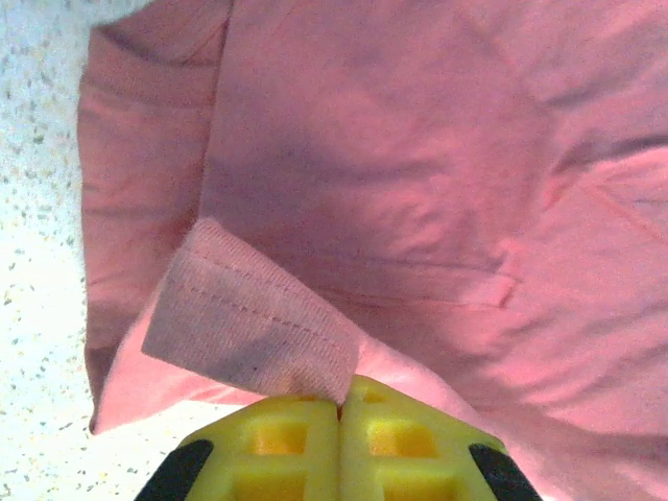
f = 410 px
The camera sees the point at 85,201 at a depth of 185 mm.
Straight-line distance, the point at 550,39 to the point at 51,260: 288 mm.
The point at 544,445 appears at a camera distance of 298 mm.
The distance from the camera to the point at 430,198 is 232 mm.
The image puts the point at 51,260 at a depth of 186 mm.
